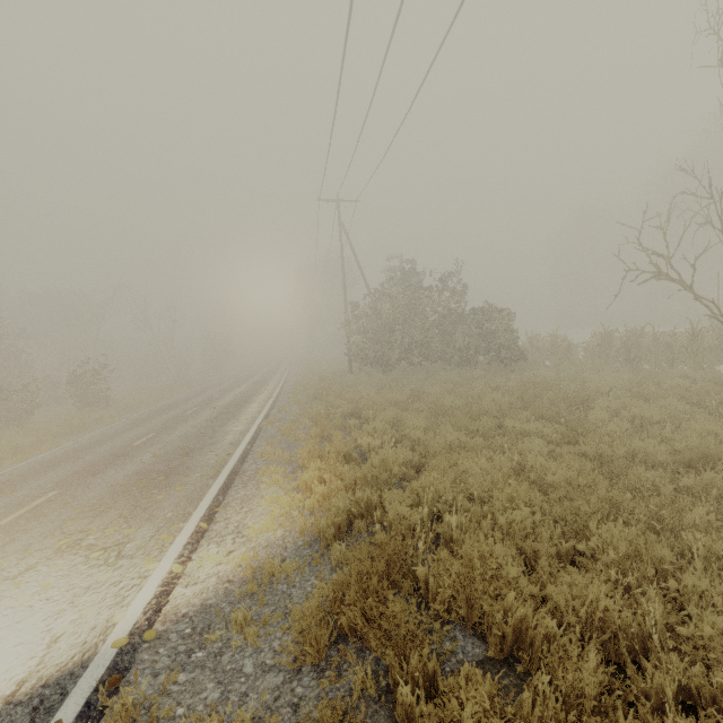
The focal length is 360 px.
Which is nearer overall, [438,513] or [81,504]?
[438,513]

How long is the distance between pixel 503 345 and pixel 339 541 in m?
14.8

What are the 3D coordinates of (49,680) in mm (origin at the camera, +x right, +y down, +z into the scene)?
(-2704, 2762, 3129)

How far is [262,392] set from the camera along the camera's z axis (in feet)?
67.8

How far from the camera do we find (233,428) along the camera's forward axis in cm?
1220

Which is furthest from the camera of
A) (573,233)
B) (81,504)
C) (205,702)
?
(573,233)

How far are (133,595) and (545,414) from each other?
334 inches

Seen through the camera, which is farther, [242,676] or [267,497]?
[267,497]

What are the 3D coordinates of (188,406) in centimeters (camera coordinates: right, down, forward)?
(-903, 232, 1883)

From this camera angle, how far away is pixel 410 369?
71.9 feet

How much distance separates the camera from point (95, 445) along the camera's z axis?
12.2 metres

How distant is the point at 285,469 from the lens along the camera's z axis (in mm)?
8094

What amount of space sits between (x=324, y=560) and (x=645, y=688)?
3.21m

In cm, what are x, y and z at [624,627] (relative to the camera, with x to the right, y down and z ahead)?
(217, 219, 298)

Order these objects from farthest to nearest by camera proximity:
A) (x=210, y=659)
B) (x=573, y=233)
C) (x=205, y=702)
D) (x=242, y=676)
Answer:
(x=573, y=233) → (x=210, y=659) → (x=242, y=676) → (x=205, y=702)

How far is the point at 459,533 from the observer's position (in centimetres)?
422

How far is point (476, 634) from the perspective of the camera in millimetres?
3258
